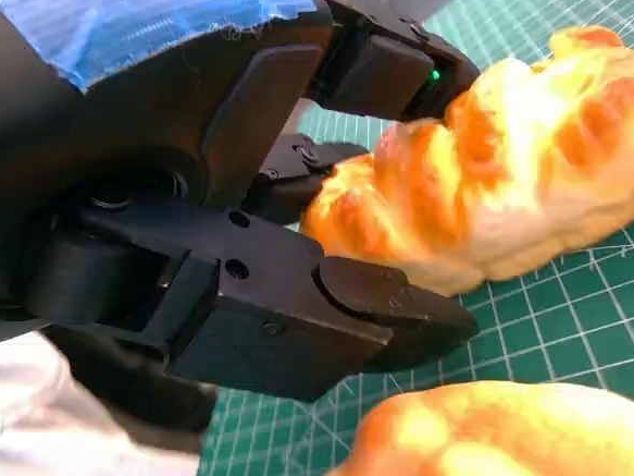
Operator: how much farther is the spot at pixel (567, 5) compared to the roll at (502, 175)
A rough figure will do.
Robot: about 9 centimetres
Operator: the spot at pixel (532, 45) or the spot at pixel (221, 467) nearer to camera
Robot: the spot at pixel (221, 467)
Operator: How far is the spot at pixel (514, 203) away from the spot at pixel (113, 297)? A rough figure will do.
Robot: about 9 centimetres
Operator: How far does the spot at pixel (286, 468) lie from the point of view of this shot? A rough figure will do.
Robot: about 13 centimetres
Operator: Work out how far the spot at pixel (514, 203) is from the camera's viewpoint. A rough figure will do.
Robot: about 10 centimetres
Operator: What is the true 3D distance from the spot at pixel (221, 467) to the roll at (502, 175)? A rough figure will do.
Robot: about 14 centimetres
